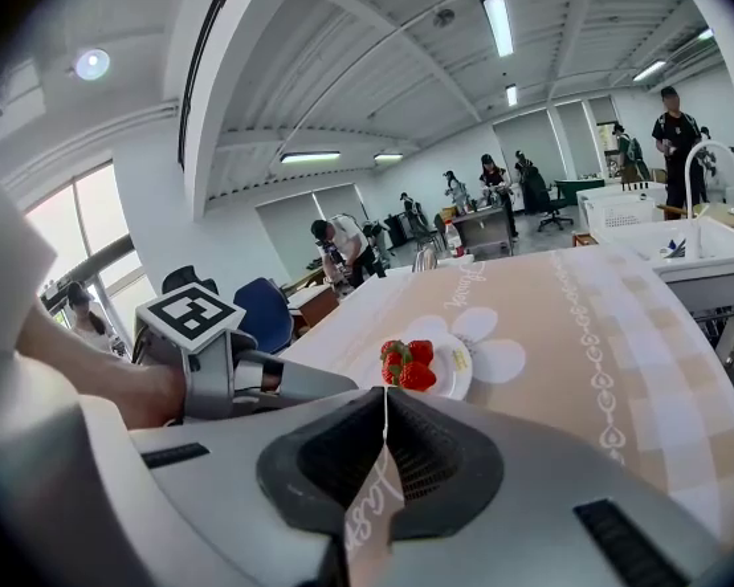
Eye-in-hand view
Estimate how far from the lens the plate seen at column 457, row 371 is. Report lengths in m. Leave out the unit.
Answer:
0.19
Estimate how far from the lens the surface at column 317, row 123 is. Report lengths in m. Leave out the unit.
Answer:
2.48
Estimate how far from the lens the surface at column 220, row 231 is. Report lengths in m. Leave out the unit.
Answer:
3.30
